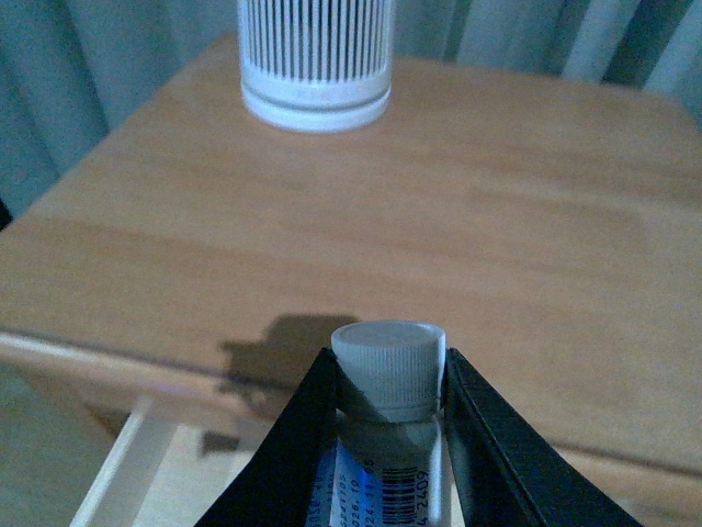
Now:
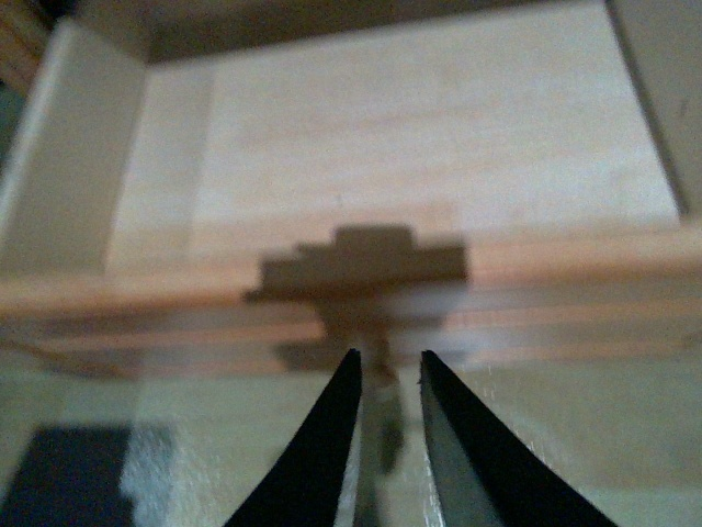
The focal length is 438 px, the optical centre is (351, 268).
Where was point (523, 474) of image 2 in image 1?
on the gripper
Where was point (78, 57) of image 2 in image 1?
[142, 426]
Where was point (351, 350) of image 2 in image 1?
on the gripper
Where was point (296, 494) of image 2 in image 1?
on the gripper
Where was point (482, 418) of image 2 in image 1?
on the gripper
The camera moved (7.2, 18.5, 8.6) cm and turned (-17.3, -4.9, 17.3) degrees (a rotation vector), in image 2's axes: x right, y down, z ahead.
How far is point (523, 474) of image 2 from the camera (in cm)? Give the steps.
Same point in image 1: it moves with the camera, so can't triangulate
Depth ≈ 6.4 cm
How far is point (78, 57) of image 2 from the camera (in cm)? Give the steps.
Same point in image 1: (142, 426)
Lens distortion: small
Without the rotation = (142, 426) rotated by (17.3, 4.9, -17.3) degrees = (231, 330)
Parallax in y = 330 - 57 = 273 px
Pixels from centre = 330 - 268 = 62 px
Depth = (focal length × move down - pixels from centre × move ahead) / parallax = (438 × 18.5 - 62 × 8.6) / 273 = (8103 - 533.2) / 273 = 7569.8 / 273 = 27.7 cm
